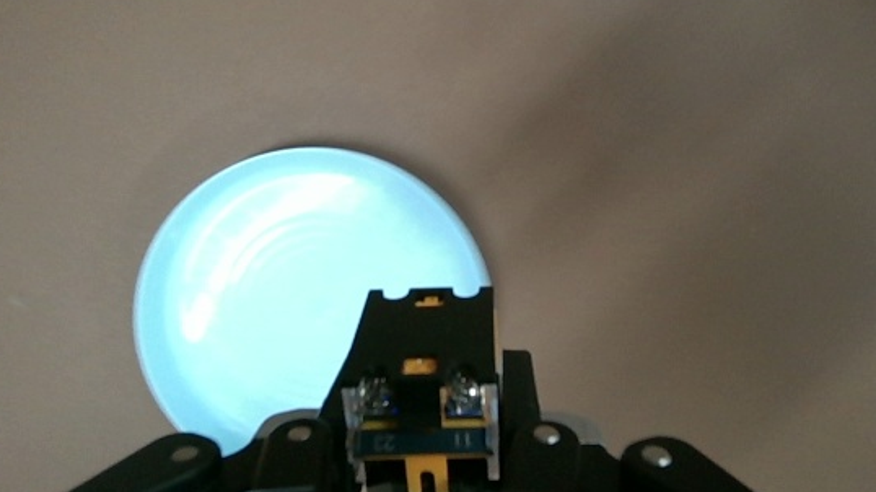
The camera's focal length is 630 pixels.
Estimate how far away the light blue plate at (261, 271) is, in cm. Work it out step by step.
Real span ~ 17.7 cm
Opposite edges: (146, 379), (417, 181)
Span in pixels = sqrt((417 - 146)**2 + (379 - 181)**2) = 336 px
Distance from the camera = focal length * real span / span in pixels = 630 * 17.7 / 336 = 33.2 cm
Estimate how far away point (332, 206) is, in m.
0.34
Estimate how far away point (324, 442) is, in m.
0.12
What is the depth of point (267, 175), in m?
0.33
